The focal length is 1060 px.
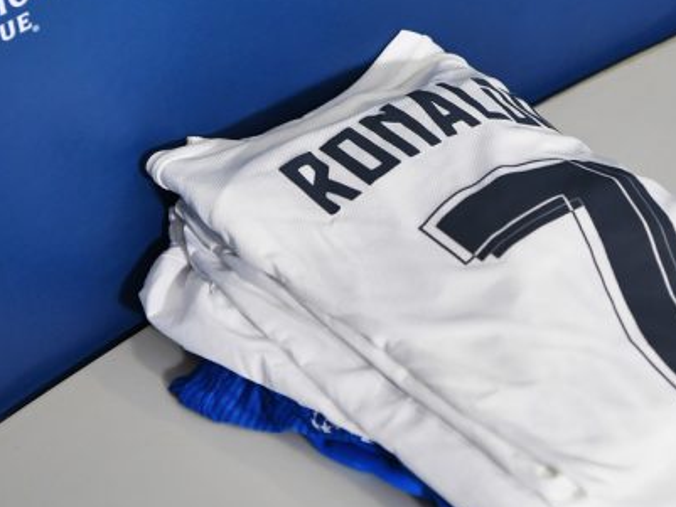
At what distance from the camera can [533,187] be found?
82 cm

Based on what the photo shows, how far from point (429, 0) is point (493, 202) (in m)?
0.32

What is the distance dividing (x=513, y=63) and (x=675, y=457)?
0.57 m

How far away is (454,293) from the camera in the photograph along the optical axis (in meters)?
0.76

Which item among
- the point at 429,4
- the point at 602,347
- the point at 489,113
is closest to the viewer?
the point at 602,347

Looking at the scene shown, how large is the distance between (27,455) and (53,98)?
0.94 feet

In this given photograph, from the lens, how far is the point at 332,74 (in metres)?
1.02

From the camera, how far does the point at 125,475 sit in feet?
2.72

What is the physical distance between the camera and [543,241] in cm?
78

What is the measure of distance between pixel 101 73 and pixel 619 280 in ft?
1.39

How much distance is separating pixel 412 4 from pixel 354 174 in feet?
0.93

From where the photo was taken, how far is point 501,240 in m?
0.78

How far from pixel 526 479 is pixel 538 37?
61cm

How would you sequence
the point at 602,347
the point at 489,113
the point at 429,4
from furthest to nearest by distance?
1. the point at 429,4
2. the point at 489,113
3. the point at 602,347

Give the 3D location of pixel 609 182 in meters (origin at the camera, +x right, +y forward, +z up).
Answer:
(0.21, 0.83, 0.06)

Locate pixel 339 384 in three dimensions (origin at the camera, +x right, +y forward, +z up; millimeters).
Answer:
(1, 783, -97)

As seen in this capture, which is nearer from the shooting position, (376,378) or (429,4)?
(376,378)

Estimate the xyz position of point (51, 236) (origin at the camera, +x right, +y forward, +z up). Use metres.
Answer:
(-0.24, 0.88, 0.01)

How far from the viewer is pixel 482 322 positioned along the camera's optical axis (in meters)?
0.75

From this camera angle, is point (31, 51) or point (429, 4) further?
point (429, 4)

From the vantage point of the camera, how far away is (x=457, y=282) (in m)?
0.77

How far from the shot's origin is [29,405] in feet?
2.91

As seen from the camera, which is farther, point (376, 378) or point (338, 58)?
point (338, 58)
